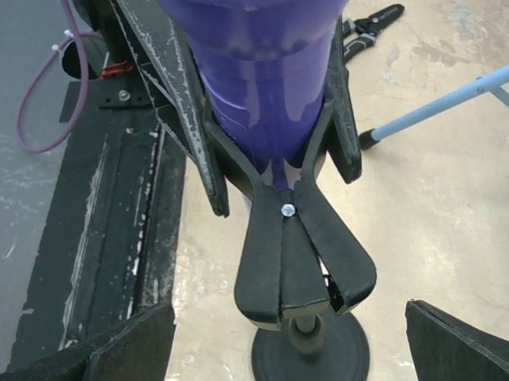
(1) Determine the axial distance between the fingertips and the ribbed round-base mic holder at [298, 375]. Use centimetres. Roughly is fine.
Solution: 10 centimetres
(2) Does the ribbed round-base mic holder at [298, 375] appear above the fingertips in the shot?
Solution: no
